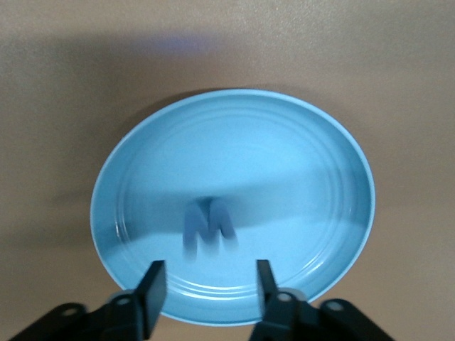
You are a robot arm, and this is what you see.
Operator: Does the blue plate at (306, 178) appear on the right-hand side relative to the gripper?
Robot: Yes
Operator: How far ahead of your fingertips is the blue plate at (306, 178), counting only the way the gripper faces? Roughly is fine. Tell me briefly.
Robot: Looks like 42 mm.
Operator: Up-down offset from the TCP line to the blue plate at (306, 178), per the wrist camera? Roughly is fine. Tell me briefly.
Robot: Should be 50 mm up.
